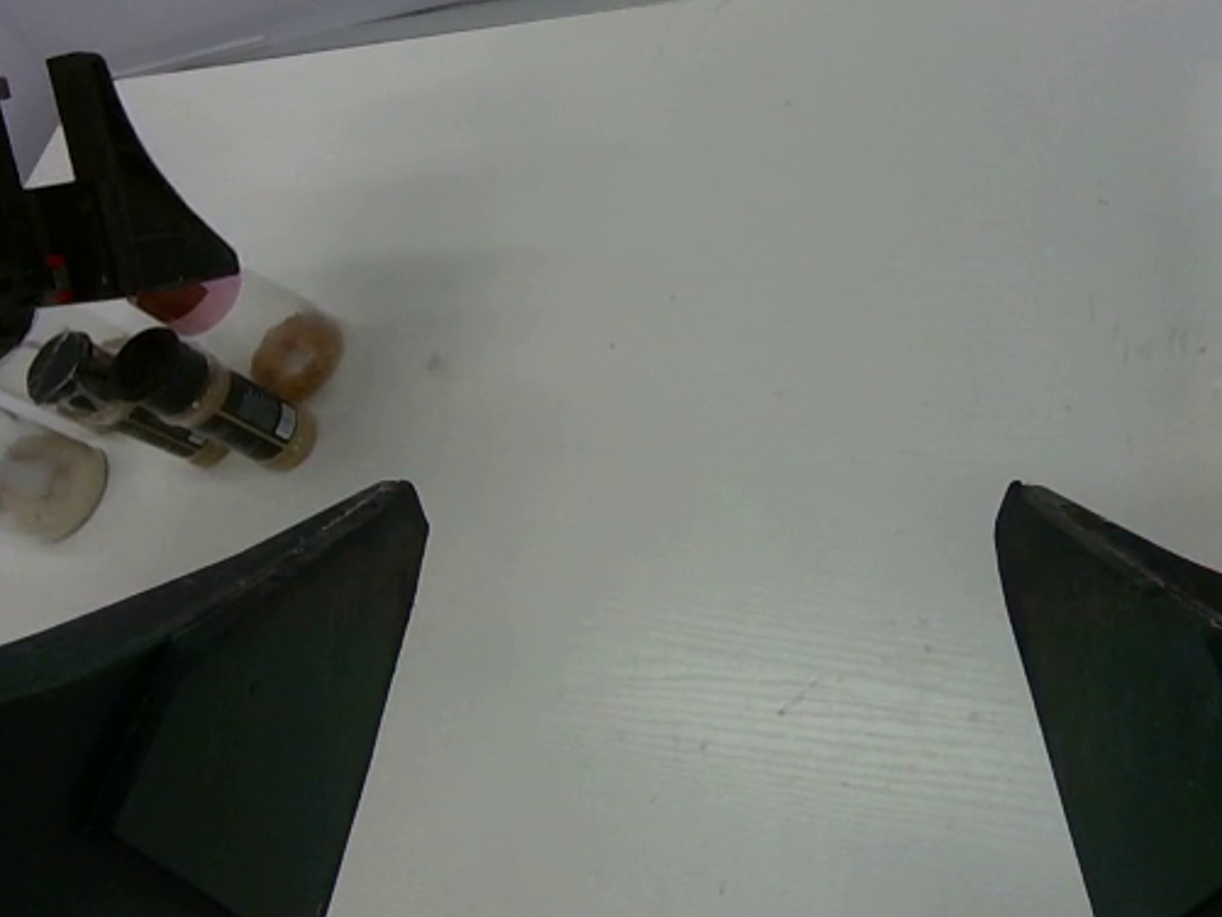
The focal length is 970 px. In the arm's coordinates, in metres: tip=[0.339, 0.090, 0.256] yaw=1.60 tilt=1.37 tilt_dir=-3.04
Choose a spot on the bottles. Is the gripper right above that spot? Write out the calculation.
Bottles: at (176, 396)
Where the gripper would land: (944, 733)
Error right in the picture ~ -0.335 m
Error up in the picture ~ 0.158 m
Picture right, in the arm's axes = (cos(yaw), sin(yaw)) = (cos(1.60), sin(1.60)) = (-0.029, 1.000)
Picture up, in the arm's axes = (-sin(yaw), cos(yaw)) = (-1.000, -0.029)
Move = error right * picture right + error up * picture up = -0.335 * (-0.029, 1.000) + 0.158 * (-1.000, -0.029) = (-0.148, -0.340) m
Goal = tip + move = (0.339, 0.090) + (-0.148, -0.340) = (0.191, -0.250) m
Length of the move = sqrt((-0.148)**2 + (-0.340)**2) = 0.371 m
Lined up (within 0.02 m)? 0.371 >= 0.02, so no
